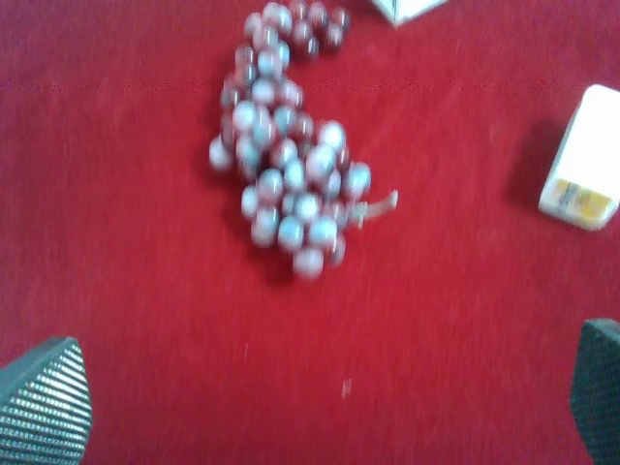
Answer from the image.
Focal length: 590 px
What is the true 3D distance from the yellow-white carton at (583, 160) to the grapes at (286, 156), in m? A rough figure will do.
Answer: Just about 0.19m.
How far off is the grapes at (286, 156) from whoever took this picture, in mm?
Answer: It's 377mm away.
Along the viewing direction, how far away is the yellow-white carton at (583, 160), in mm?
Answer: The depth is 387mm.
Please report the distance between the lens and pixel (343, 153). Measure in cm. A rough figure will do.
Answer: Approximately 38cm.
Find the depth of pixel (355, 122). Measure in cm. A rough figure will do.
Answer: Close to 45cm.
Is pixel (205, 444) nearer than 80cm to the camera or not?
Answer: Yes
